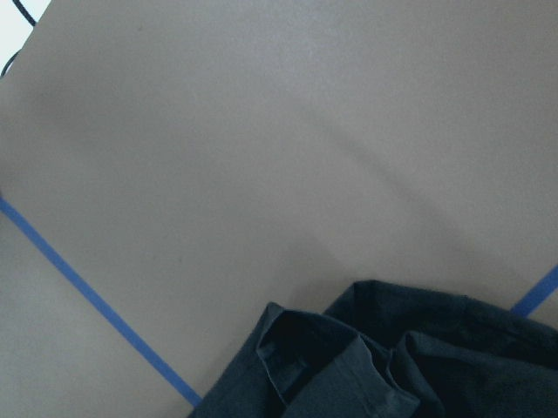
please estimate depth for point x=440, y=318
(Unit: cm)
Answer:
25.2 cm
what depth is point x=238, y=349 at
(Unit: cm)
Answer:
28.7 cm
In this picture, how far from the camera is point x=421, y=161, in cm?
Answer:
25.1 cm
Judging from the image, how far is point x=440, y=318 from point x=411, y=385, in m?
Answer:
0.045 m
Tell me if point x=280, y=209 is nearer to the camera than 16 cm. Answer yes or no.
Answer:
No
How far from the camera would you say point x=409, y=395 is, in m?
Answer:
0.235 m
